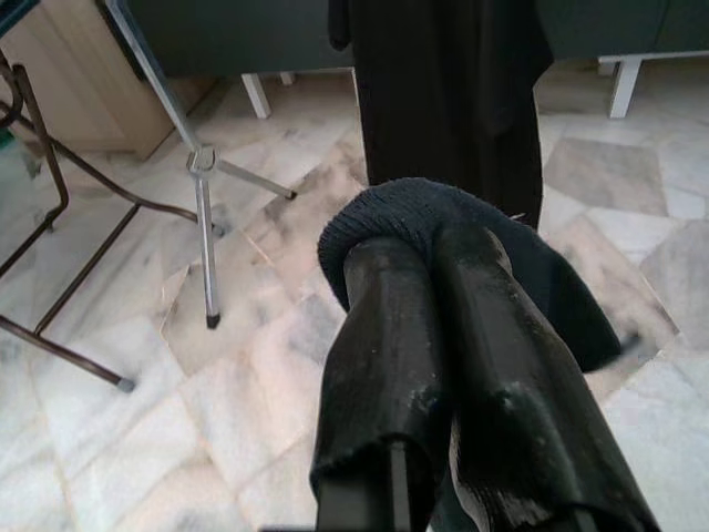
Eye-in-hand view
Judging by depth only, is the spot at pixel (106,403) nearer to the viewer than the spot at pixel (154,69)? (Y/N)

N

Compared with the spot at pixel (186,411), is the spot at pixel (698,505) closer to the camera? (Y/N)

Y

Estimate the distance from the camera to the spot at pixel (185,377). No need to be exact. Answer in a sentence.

It's 37 in away.

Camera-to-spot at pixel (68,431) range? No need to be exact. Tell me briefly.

Looks like 35 in.

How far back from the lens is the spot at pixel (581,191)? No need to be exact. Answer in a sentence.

It's about 40 in away.

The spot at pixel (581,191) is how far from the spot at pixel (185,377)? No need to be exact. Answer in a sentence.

They're about 38 in apart.

